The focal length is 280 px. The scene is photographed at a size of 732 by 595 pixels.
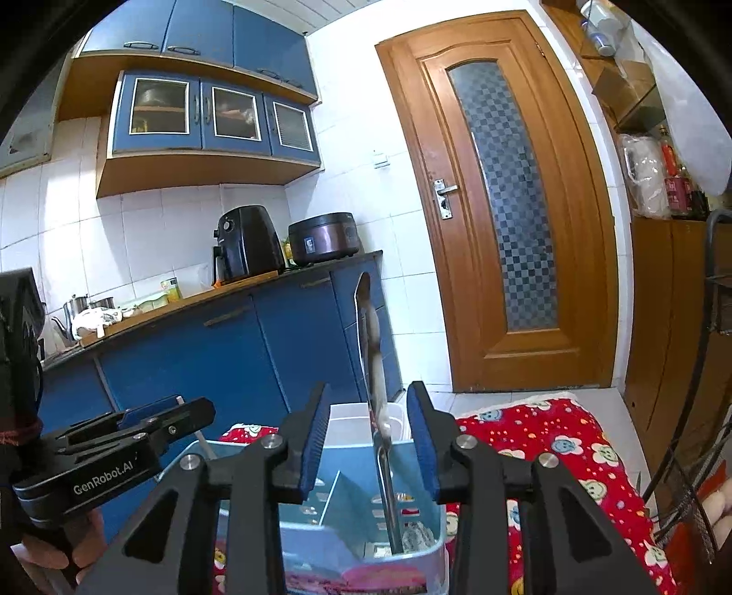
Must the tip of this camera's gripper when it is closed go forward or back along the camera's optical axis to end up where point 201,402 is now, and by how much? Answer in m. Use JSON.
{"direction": "forward", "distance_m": 0.020}

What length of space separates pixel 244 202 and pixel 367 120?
2.481 feet

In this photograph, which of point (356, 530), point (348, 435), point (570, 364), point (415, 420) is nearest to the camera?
point (415, 420)

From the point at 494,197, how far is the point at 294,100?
115.3 cm

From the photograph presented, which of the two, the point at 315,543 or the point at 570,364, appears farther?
the point at 570,364

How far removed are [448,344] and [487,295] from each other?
1.023 ft

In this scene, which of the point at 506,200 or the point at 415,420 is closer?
the point at 415,420

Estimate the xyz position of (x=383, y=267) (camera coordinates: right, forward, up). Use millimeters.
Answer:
(80, 1397, 251)

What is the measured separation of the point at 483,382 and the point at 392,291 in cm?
65.6

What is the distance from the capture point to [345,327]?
1.12 m

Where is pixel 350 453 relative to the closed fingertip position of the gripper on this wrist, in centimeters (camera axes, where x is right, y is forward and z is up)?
(-1.2, 3.2, -4.8)

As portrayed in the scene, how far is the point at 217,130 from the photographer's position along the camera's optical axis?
0.79 metres

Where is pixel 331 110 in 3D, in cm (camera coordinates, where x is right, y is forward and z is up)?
(-19.5, 122.0, 113.8)

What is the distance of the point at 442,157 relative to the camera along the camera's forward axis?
1058mm

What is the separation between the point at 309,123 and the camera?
1255 millimetres

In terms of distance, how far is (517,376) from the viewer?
1.20 metres

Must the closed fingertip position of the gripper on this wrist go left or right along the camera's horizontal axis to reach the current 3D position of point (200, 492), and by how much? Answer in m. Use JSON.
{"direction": "left", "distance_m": 0.045}

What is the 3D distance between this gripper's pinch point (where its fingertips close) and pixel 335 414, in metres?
0.21

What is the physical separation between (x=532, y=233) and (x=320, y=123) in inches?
48.50

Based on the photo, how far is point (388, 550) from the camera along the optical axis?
0.17 m

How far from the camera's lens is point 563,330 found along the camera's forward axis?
1037 millimetres

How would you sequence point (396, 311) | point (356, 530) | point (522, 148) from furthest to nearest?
1. point (396, 311)
2. point (522, 148)
3. point (356, 530)

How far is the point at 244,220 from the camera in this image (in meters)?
0.91

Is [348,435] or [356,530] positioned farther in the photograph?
[348,435]

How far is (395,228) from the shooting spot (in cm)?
130.2

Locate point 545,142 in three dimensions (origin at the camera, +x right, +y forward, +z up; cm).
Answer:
(74.7, 82.8, 73.8)

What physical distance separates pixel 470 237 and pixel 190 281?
47.87 inches
